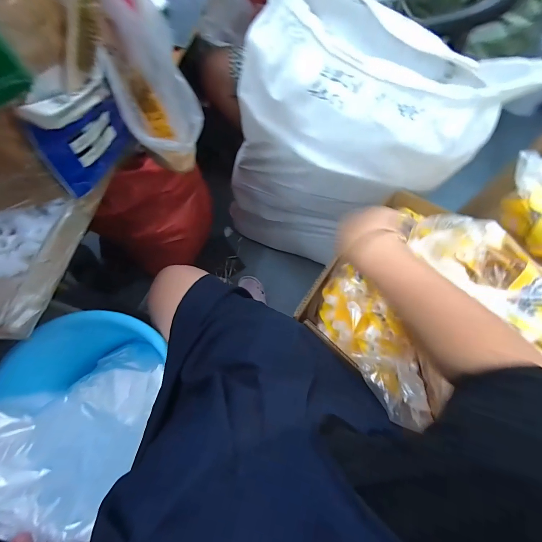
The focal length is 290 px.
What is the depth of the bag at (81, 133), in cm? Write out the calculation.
Edges: (41, 99), (87, 194)
Physical span ≈ 14.2 cm
Apparent span = √((87 − 41)² + (194 − 99)²) = 106 px
Depth = focal length × physical span / apparent span = 290 × 14.2 / 106 = 38.8 cm
